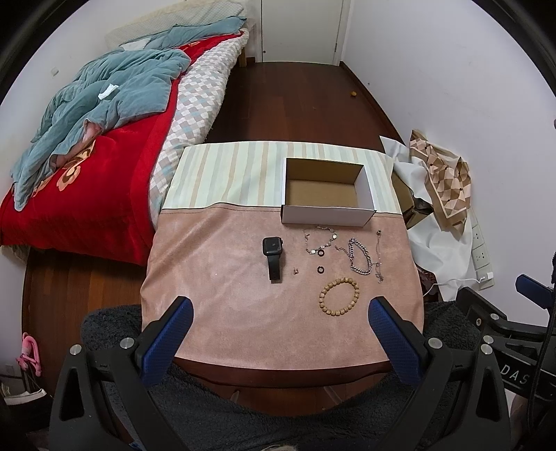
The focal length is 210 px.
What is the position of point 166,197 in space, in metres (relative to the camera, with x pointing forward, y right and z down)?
(0.461, -0.275, -0.093)

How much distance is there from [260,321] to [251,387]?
13.0cm

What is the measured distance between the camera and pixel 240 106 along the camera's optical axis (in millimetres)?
1328

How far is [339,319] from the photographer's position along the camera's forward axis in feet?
1.181

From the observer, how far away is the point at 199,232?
0.415 metres

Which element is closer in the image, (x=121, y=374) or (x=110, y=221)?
(x=121, y=374)

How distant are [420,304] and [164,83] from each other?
103.8 cm

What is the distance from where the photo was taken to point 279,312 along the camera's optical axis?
36.4 cm

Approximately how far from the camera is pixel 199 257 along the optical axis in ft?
1.314

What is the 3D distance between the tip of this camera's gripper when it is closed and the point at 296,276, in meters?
0.268

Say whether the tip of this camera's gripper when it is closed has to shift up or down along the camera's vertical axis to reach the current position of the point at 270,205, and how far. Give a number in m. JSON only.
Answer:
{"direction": "up", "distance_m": 0.100}

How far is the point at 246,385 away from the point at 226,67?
1.309 meters

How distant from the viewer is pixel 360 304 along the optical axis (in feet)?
1.218

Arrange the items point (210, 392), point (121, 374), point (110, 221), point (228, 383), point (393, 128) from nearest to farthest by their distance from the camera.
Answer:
1. point (121, 374)
2. point (210, 392)
3. point (228, 383)
4. point (110, 221)
5. point (393, 128)

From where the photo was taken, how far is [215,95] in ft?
2.205

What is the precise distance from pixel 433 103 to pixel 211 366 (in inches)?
54.54

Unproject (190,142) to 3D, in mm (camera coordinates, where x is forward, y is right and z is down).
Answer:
(544, -262, -275)

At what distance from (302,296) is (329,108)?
1.475 m

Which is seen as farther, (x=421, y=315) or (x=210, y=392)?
(x=421, y=315)

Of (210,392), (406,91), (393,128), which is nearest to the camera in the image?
(210,392)

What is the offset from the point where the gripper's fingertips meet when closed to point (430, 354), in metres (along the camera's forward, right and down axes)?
(-0.073, 0.059, 0.011)

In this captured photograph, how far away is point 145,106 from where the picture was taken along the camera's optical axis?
509 millimetres

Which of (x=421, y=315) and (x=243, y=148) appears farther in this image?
(x=243, y=148)

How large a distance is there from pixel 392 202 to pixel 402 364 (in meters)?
0.482

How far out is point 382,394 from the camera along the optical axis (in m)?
0.260

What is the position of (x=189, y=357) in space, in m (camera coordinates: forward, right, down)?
(0.318, -0.165, 0.222)

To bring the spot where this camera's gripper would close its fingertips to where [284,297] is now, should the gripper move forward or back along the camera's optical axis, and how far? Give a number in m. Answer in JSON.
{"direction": "forward", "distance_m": 0.245}
